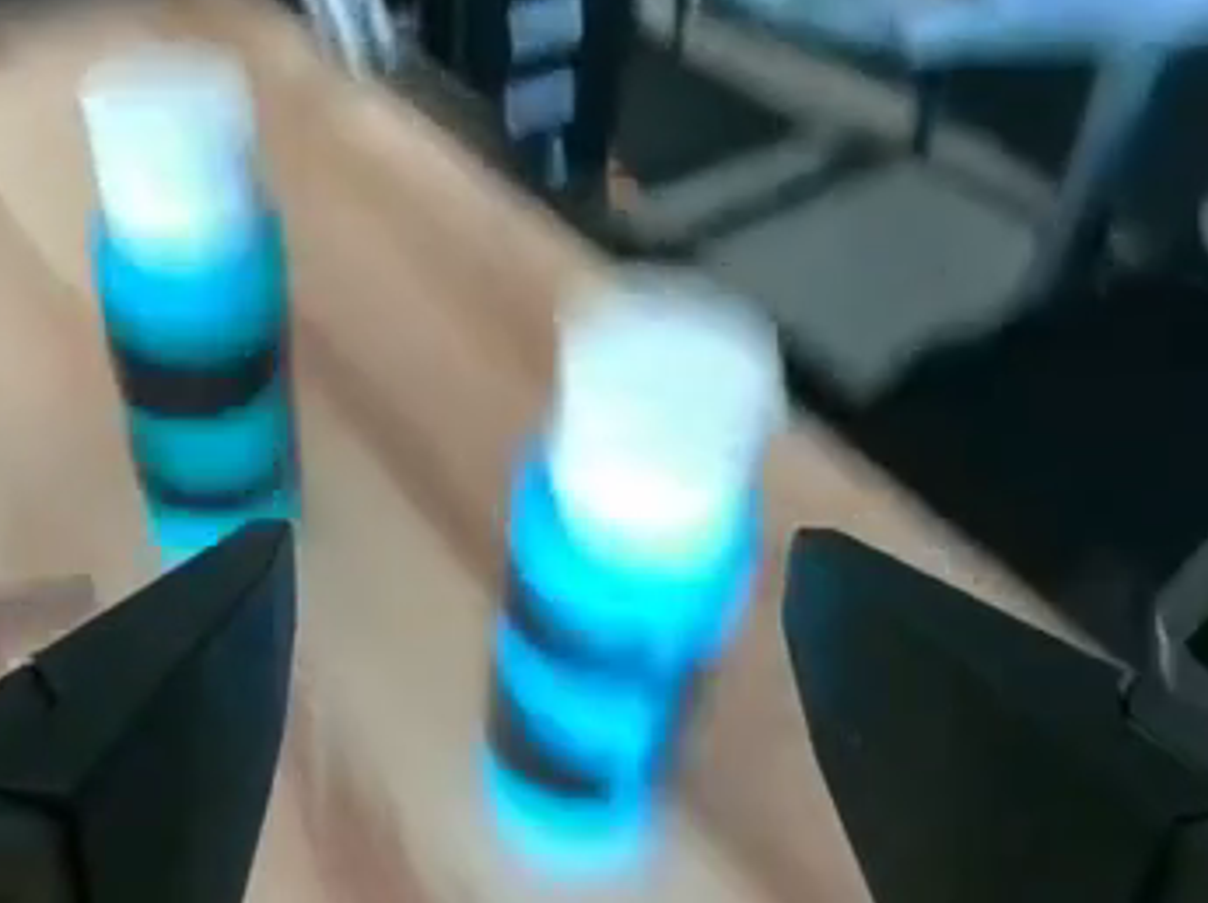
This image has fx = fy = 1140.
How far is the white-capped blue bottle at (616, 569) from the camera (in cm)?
15.1
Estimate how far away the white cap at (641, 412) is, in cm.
13.7
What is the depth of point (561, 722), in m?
0.168
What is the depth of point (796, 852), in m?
0.195
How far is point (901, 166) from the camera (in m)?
2.002
